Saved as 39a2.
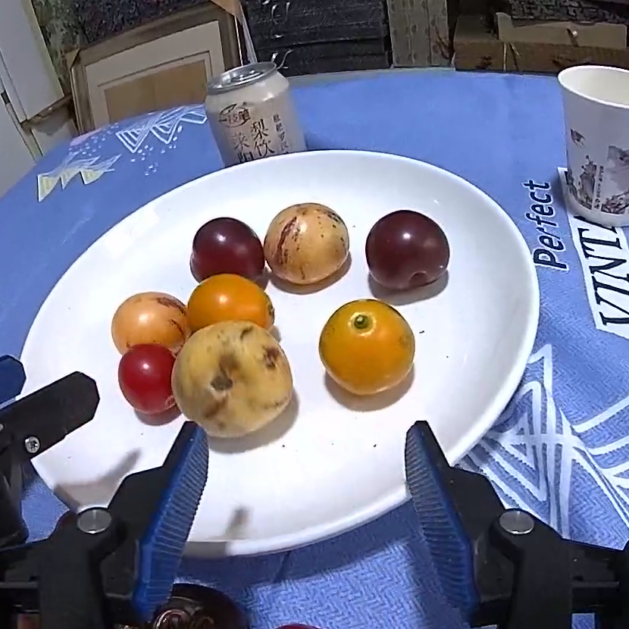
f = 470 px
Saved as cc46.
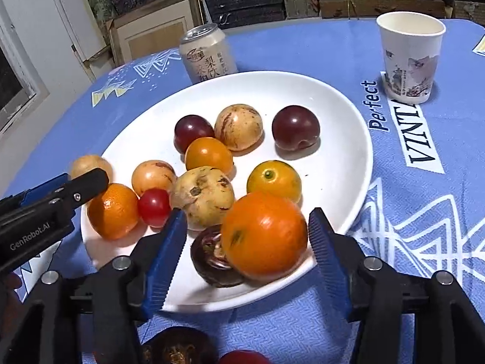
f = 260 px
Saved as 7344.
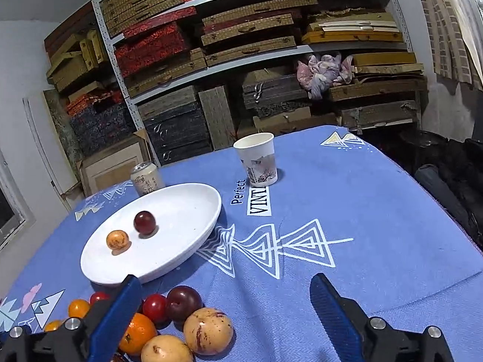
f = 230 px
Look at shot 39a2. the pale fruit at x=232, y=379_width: 4 centimeters.
